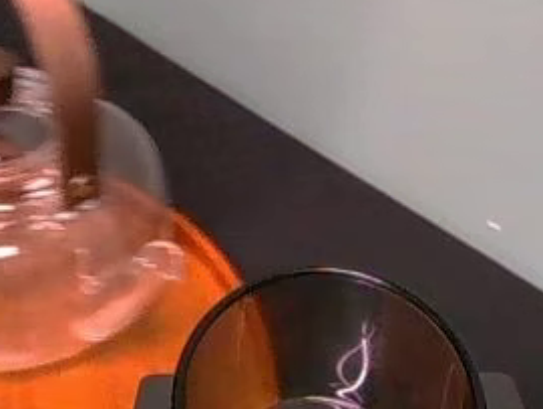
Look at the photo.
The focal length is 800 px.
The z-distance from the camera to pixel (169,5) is 56.0 cm.
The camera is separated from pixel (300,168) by 49.0 cm.
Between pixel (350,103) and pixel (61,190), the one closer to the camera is pixel (61,190).
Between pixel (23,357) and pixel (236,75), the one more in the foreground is pixel (23,357).
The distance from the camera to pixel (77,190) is 30.1 cm.
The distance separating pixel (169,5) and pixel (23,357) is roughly 30.5 cm.
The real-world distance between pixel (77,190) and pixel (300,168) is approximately 21.1 cm.
